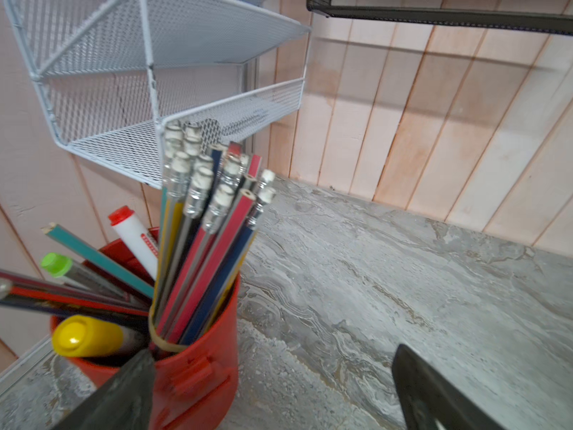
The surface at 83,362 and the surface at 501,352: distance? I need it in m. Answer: 0.351
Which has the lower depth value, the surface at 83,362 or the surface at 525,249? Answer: surface at 83,362
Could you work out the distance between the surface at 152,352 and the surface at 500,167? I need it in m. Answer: 0.521
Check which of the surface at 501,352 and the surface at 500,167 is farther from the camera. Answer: surface at 500,167
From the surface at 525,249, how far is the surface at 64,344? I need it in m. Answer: 0.561
